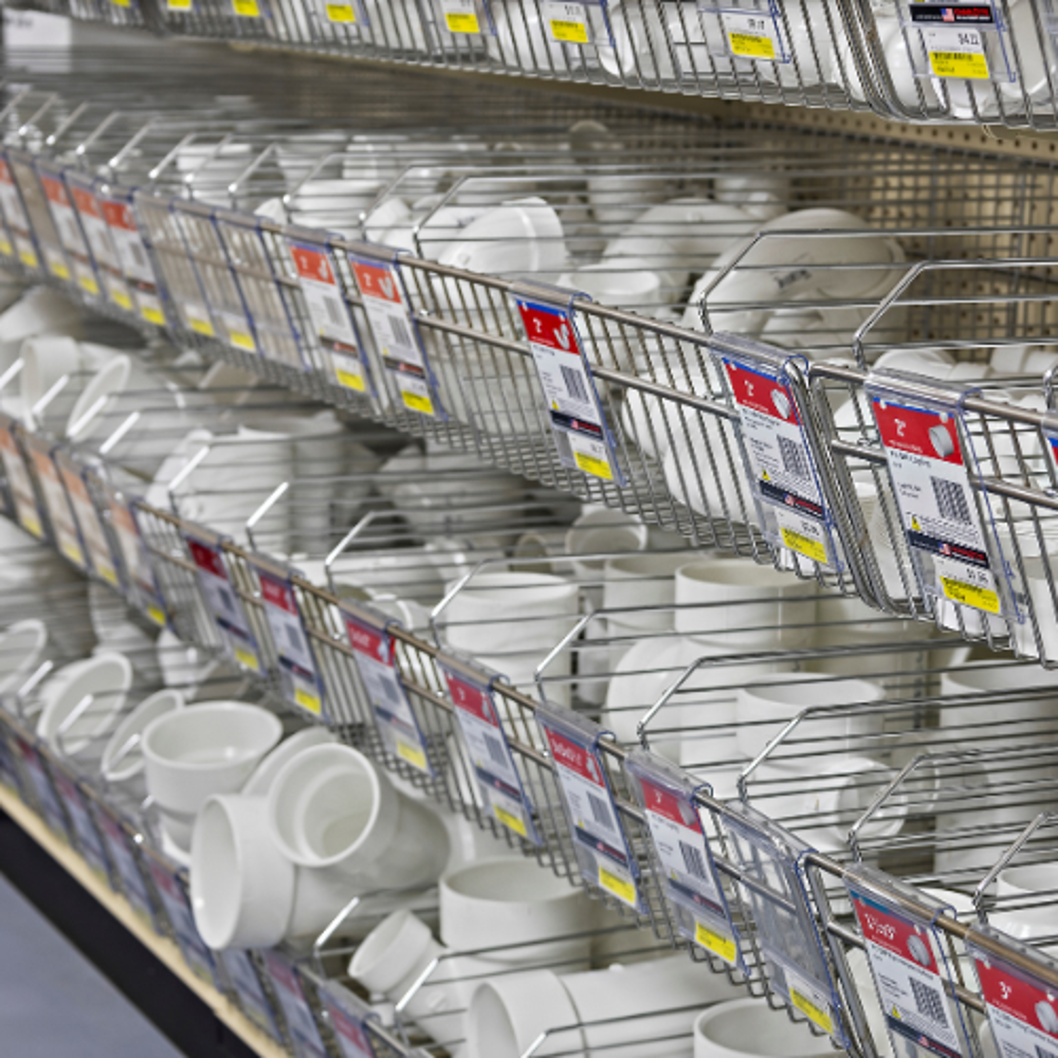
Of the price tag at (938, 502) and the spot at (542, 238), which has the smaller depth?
The price tag at (938, 502)
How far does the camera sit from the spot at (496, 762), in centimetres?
About 137.0 cm
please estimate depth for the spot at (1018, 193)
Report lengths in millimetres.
About 1423 mm
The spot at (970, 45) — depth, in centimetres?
About 103.9 cm
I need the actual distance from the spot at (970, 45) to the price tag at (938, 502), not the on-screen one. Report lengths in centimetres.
About 19.9 cm
